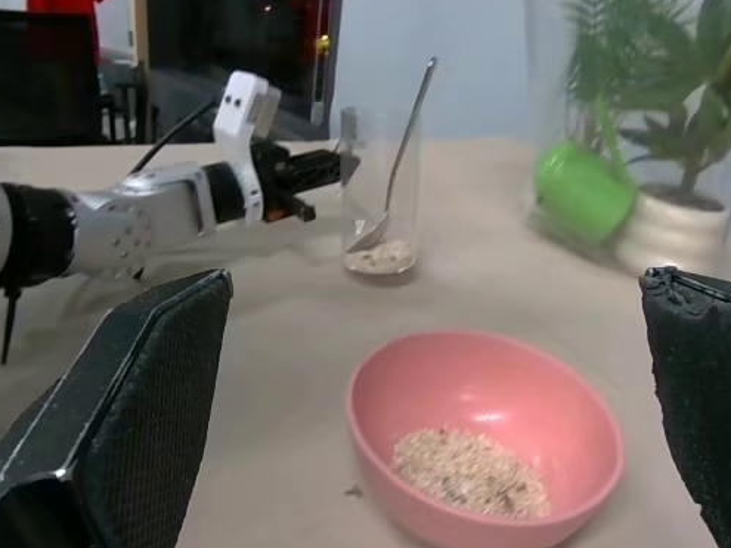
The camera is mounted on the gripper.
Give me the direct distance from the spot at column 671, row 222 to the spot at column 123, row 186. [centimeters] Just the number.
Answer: 44.2
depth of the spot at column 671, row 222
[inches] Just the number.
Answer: 19.4
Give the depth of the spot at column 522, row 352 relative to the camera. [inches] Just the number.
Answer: 12.3
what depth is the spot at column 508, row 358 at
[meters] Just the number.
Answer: 0.317
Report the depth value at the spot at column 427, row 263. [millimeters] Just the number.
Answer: 512
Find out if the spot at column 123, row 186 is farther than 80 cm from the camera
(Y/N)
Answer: N.
